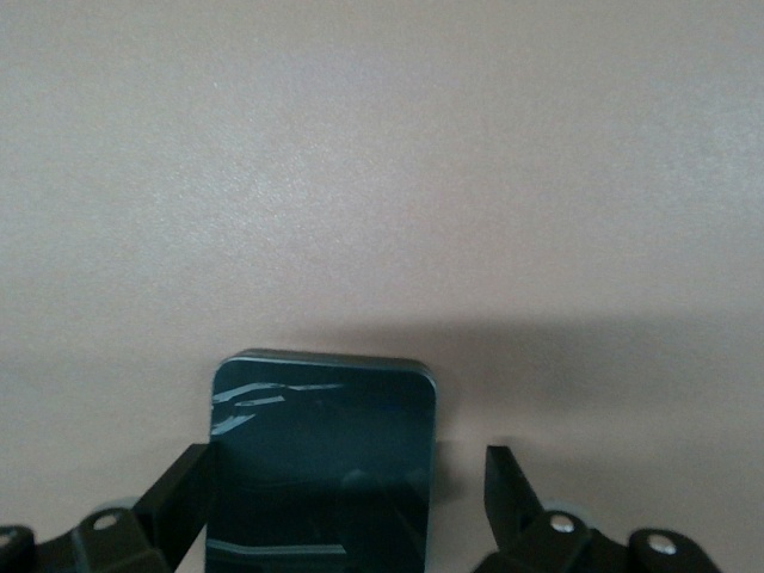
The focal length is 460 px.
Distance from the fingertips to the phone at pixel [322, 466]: 1.8 centimetres.
